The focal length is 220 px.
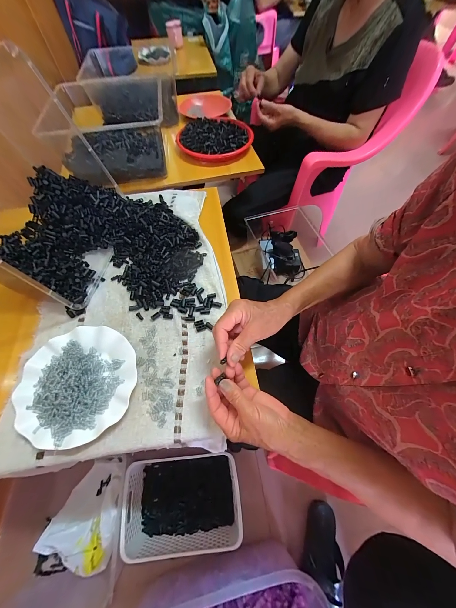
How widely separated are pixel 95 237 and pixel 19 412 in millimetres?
353

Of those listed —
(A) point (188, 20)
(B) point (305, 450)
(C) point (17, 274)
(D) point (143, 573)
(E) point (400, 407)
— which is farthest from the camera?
(A) point (188, 20)

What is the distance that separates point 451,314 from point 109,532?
836 mm

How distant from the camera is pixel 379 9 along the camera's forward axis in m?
0.582

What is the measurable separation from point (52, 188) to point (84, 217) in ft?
0.264

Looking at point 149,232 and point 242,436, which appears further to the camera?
point 149,232

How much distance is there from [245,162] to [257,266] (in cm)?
32.7

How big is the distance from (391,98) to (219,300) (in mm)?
802

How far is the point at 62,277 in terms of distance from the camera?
0.430 m

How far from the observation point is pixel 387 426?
242 millimetres

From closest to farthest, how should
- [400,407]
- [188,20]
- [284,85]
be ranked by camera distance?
[400,407], [284,85], [188,20]

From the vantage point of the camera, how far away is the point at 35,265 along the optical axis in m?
0.416

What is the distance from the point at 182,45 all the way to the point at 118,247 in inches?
60.63

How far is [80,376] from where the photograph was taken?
35.9 cm

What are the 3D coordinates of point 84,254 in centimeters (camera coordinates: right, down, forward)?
(-32.2, -11.0, 50.0)

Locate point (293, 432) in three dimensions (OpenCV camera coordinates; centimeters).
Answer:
(8.7, 17.0, 29.5)

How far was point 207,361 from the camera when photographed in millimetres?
392

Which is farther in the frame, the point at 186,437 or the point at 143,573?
the point at 143,573

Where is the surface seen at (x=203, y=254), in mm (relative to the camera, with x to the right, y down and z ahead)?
(-56, -111, 501)

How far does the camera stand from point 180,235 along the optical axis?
508 mm

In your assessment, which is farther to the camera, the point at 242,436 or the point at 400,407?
the point at 242,436

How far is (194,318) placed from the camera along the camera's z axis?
42.9 centimetres

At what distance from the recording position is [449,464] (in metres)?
0.186
